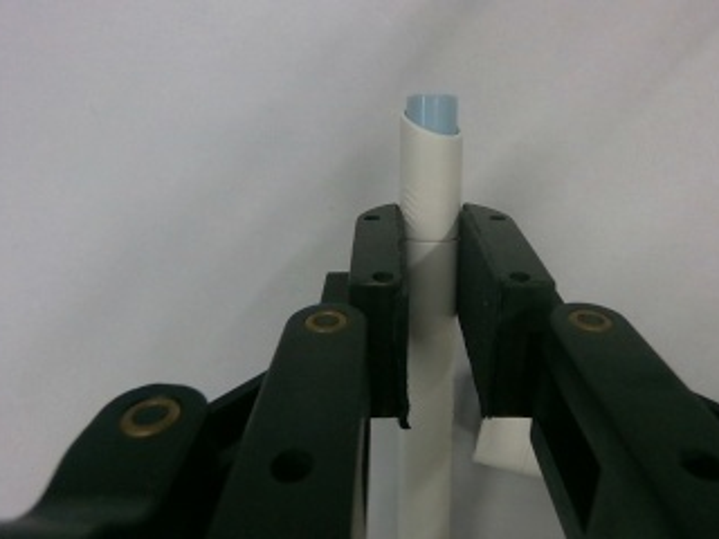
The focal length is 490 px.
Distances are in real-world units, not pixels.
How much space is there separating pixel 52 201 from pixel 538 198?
5.91 inches

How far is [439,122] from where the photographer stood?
0.095 meters

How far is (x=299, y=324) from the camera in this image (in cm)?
7.6

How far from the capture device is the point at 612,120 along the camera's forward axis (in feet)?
0.416

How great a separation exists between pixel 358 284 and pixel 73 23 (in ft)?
0.475

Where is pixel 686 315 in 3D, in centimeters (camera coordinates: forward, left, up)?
(12.3, -8.7, -1.2)

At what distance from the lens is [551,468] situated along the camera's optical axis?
73 millimetres

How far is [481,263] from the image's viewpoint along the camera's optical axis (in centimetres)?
8.7

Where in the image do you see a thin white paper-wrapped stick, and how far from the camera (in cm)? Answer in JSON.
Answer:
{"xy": [432, 169], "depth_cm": 9.8}

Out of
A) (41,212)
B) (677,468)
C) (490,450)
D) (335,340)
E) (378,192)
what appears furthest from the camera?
(41,212)

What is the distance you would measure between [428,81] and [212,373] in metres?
0.107

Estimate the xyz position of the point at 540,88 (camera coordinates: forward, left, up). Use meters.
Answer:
(0.131, -0.050, 0.050)

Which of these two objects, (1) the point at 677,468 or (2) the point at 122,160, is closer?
(1) the point at 677,468

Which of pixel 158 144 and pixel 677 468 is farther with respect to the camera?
pixel 158 144

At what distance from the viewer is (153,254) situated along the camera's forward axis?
0.510 feet

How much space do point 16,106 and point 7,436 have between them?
0.107m

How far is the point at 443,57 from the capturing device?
0.136 m

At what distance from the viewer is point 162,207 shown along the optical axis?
15.5 centimetres
